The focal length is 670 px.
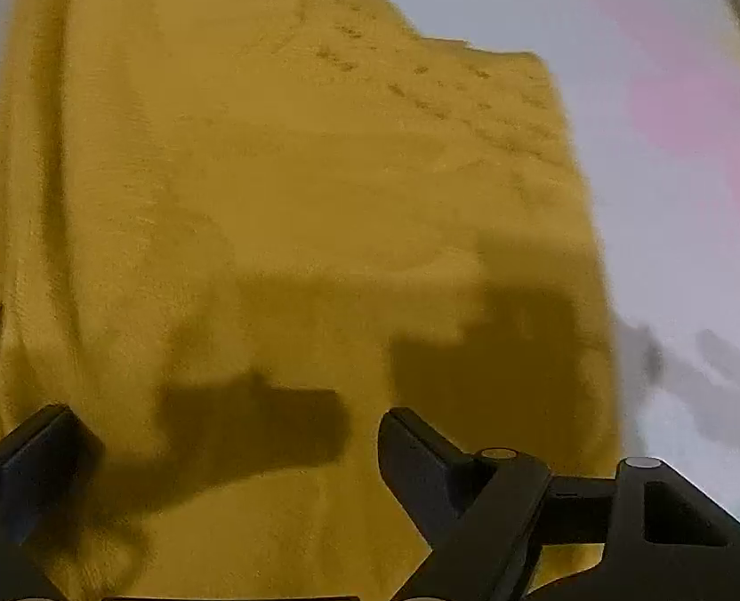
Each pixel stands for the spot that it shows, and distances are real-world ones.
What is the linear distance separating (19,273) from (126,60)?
60 mm

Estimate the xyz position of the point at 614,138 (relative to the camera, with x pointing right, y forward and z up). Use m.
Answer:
(0.124, 0.310, 0.077)

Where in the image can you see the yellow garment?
(281, 209)

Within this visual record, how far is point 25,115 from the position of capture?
143 millimetres

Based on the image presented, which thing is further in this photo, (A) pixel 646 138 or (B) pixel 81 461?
(A) pixel 646 138

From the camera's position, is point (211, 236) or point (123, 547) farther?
point (211, 236)

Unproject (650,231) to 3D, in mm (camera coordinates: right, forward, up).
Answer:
(134, 295, 30)

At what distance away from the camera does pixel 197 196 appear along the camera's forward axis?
0.478 feet

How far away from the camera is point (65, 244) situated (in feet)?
0.456

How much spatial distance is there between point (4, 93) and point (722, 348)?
318 millimetres

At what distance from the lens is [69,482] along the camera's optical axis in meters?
0.118

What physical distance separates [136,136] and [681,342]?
242 millimetres

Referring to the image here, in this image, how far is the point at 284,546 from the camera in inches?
5.24

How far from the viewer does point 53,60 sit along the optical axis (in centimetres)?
15.3

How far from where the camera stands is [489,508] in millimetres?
90

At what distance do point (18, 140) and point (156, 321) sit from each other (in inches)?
2.32

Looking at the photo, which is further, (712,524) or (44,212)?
(44,212)

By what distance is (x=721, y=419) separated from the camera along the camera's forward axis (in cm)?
27.7
